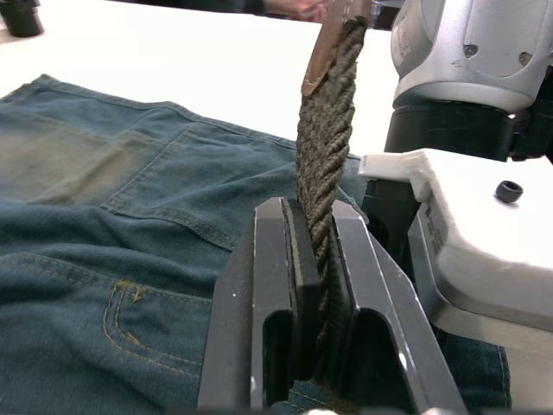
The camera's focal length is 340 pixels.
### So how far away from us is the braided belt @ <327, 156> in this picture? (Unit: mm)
73 millimeters.

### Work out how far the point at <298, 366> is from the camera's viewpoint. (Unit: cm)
6.5 centimeters.

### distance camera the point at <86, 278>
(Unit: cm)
22.0 centimeters.

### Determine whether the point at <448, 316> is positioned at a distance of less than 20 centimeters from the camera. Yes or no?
Yes.

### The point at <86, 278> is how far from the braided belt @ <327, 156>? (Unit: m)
0.205 meters.

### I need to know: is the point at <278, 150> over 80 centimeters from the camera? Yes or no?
No.

